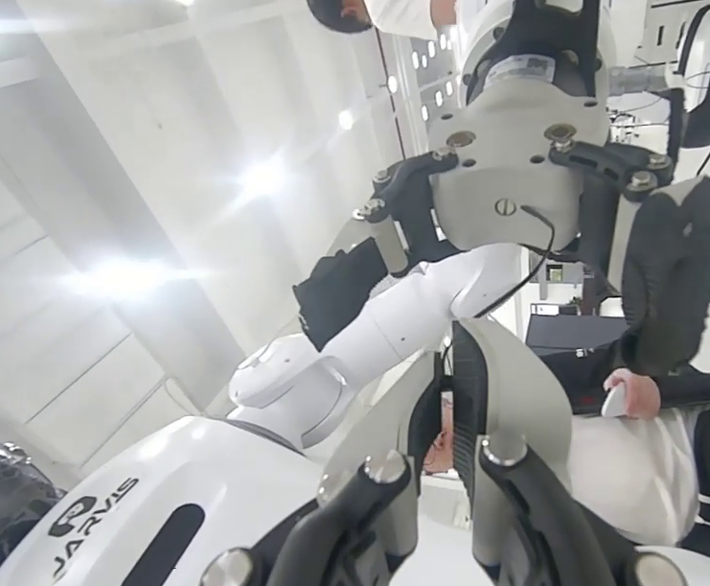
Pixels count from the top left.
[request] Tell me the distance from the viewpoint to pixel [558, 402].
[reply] about 3 in
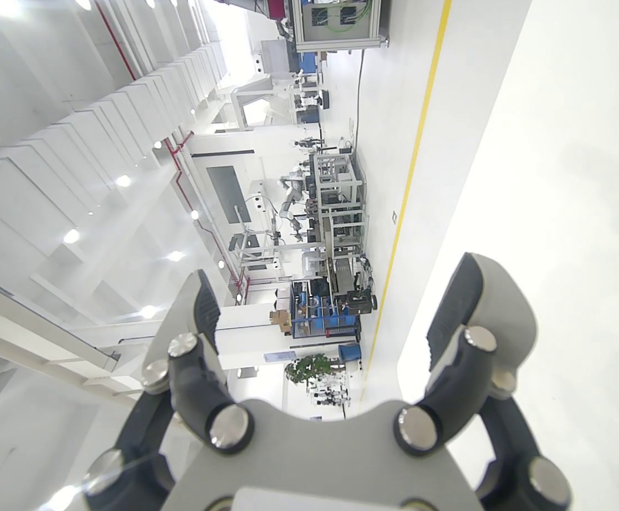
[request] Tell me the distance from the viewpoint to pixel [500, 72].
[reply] about 43 in
